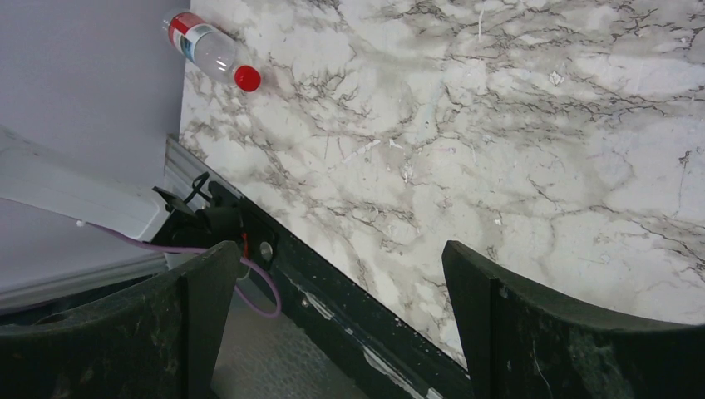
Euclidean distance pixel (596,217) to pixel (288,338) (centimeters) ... 44.3
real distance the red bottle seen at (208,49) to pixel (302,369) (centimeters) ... 47.9
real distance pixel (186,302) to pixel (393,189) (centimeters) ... 30.2
